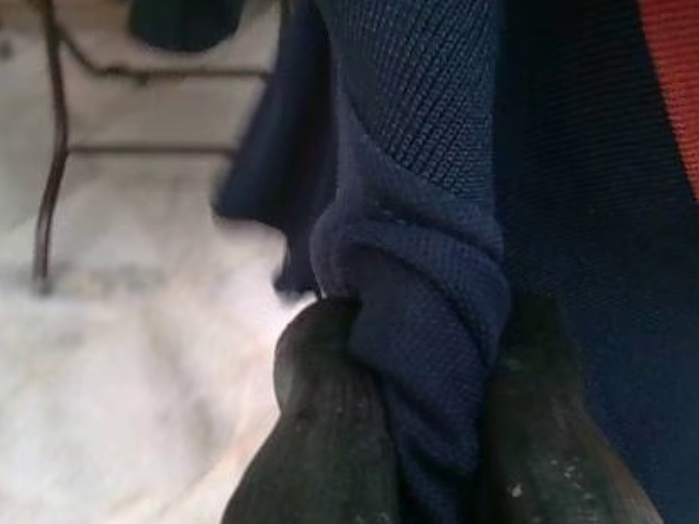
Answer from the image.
<question>How much distance separates the camera from pixel column 620, row 346?
A: 194 millimetres
B: 103 millimetres
C: 29 millimetres
D: 55 millimetres</question>
<answer>B</answer>
<question>Report the depth value at pixel column 21, row 457.
A: 296 millimetres
B: 1421 millimetres
C: 499 millimetres
D: 842 millimetres</question>
<answer>D</answer>
<question>Pixel column 620, row 346 is how far from pixel column 21, row 457?
A: 427 millimetres
B: 903 millimetres</question>
<answer>B</answer>
<question>i need the depth for pixel column 342, row 410
A: 31 millimetres
B: 62 millimetres</question>
<answer>B</answer>
<question>From the camera, how far is pixel column 396, row 477?
A: 130 millimetres
B: 59 millimetres
C: 27 millimetres</question>
<answer>B</answer>
